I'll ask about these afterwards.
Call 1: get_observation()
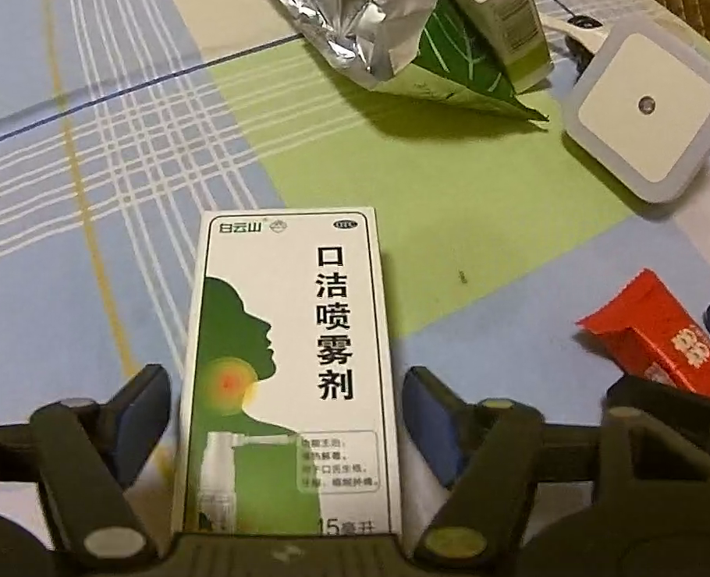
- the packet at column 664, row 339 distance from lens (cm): 17
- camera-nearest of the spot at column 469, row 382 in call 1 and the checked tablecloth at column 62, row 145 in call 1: spot at column 469, row 382 in call 1
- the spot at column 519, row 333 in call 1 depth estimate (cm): 20
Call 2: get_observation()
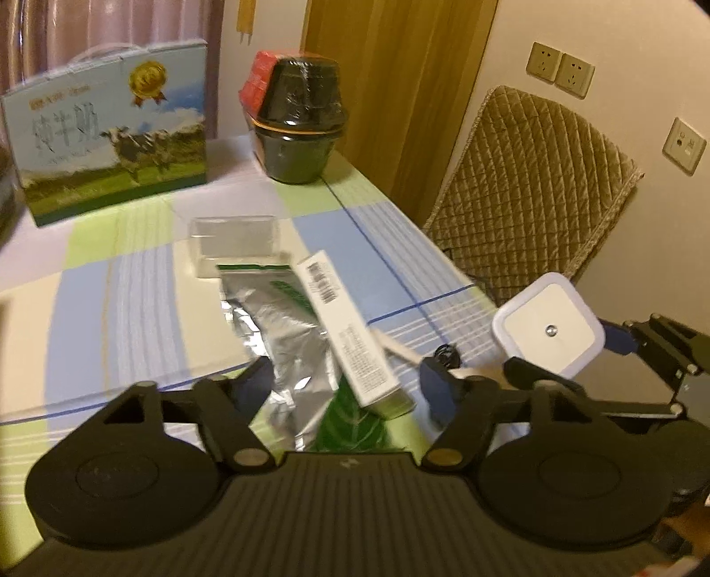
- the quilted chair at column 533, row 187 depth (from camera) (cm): 63
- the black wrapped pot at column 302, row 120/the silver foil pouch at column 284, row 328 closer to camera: silver foil pouch
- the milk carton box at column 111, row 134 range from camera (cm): 29
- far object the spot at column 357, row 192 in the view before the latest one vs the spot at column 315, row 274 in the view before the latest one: spot at column 357, row 192 in the view before the latest one
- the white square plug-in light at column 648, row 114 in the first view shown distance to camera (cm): 21
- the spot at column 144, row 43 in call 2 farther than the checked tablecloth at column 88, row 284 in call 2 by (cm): 54
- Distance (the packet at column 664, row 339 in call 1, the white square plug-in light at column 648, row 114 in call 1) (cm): 10
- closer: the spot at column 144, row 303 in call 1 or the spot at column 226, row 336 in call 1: spot at column 226, row 336 in call 1
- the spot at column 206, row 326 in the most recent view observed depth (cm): 26
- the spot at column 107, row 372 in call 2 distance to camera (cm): 21
